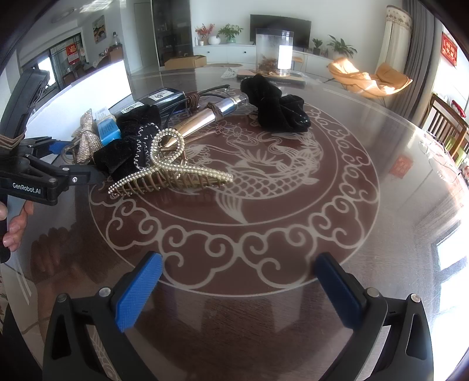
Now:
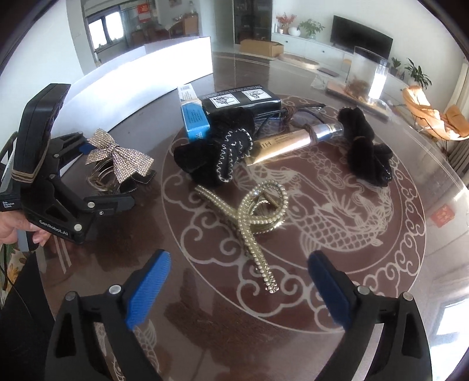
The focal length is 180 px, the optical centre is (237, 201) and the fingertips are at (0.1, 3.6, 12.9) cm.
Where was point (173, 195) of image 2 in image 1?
[97, 199]
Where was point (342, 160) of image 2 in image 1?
[253, 124]
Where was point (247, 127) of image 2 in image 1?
[155, 121]
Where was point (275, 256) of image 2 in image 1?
[192, 222]
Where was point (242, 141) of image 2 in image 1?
[153, 134]
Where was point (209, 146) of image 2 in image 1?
[125, 144]
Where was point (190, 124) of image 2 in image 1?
[104, 134]
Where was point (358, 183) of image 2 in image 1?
[274, 136]
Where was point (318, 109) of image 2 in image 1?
[223, 91]
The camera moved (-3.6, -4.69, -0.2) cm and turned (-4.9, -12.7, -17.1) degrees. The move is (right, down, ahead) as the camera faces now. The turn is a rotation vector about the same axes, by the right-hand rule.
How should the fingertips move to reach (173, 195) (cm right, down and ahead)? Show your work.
Same point in image 1: (97, 199)
Lens distortion: too large to triangulate
Depth ~ 17.2 cm
Right of the camera ~ -6.4 cm
Down from the camera ~ -0.5 cm
From the fingertips = (right, down, depth) - fingertips = (-6.4, -0.5, 17.2) - (0.1, 3.6, 12.9) = (-6.5, -4.1, 4.3) cm
Between the fingers? no
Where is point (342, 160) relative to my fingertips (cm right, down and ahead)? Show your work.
Same point in image 1: (253, 124)
Lens distortion: large, but it has little effect on this depth
Without the rotation = (253, 124) rotated by (4.9, 12.7, 17.1) degrees = (323, 115)
Disparity in y = 115 - 160 = -45 px
Pixels from centre = 115 - 201 = -86 px
Depth = (focal length * move down - pixels from centre * move ahead) / disparity = (180 * (-4.69) - (-86) * (-0.2)) / (-45) = (-844.2 - 17.2) / (-45) = -861.4 / (-45) = 19.1 cm
Right of the camera ~ 13.0 cm
Down from the camera ~ -5.0 cm
From the fingertips = (right, down, depth) - fingertips = (13.0, -5.0, 19.1) - (0.1, 3.6, 12.9) = (12.9, -8.6, 6.2) cm
Between the fingers? no
